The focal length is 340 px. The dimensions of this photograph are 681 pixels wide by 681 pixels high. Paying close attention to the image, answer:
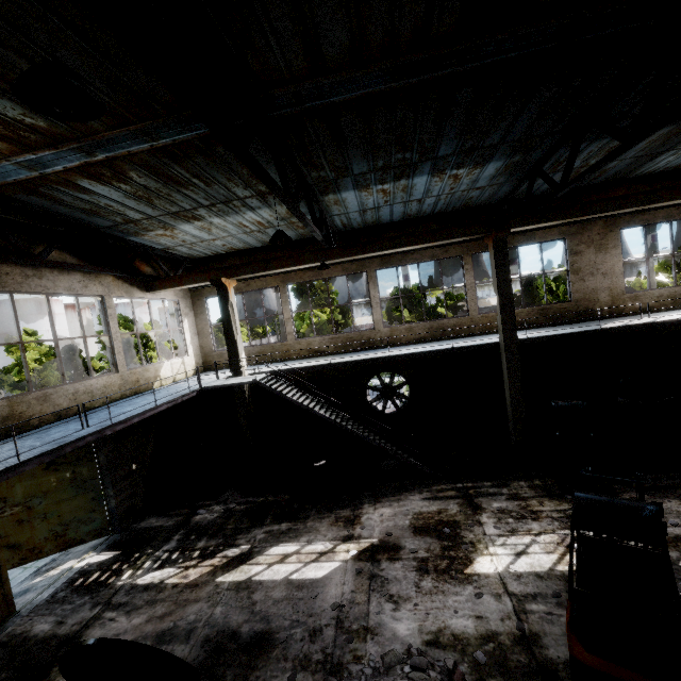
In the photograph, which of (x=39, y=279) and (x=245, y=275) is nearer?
(x=39, y=279)

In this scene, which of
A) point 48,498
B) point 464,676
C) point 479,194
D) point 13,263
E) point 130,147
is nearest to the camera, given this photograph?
point 464,676

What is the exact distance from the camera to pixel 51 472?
10.1 m

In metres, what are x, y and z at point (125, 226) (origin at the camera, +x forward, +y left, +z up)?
(10.89, 6.89, 3.66)

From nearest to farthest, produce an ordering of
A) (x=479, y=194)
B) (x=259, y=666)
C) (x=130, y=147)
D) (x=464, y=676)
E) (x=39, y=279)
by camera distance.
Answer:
(x=464, y=676), (x=259, y=666), (x=130, y=147), (x=39, y=279), (x=479, y=194)

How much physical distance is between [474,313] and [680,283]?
27131 millimetres

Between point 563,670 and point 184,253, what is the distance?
55.2 feet

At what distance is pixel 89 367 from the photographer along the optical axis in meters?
10.6

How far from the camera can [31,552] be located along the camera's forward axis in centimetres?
990

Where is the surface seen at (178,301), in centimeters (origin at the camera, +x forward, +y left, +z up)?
(1542, 735, 176)

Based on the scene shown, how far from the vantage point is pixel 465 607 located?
643 centimetres

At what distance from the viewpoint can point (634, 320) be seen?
12344 millimetres

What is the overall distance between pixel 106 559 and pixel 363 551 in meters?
7.29

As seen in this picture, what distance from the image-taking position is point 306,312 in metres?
31.6

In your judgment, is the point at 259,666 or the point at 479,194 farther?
the point at 479,194

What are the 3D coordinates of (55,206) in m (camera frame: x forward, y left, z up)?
(8.90, 7.44, 3.49)

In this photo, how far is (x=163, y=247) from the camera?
13711 mm

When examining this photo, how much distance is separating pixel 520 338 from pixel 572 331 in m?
1.78

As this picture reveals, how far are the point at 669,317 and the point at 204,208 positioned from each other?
1598 centimetres

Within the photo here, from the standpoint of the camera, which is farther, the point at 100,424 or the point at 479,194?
the point at 479,194

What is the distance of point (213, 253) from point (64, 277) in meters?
6.54

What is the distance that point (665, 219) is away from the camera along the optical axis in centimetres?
1334

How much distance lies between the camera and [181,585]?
809cm
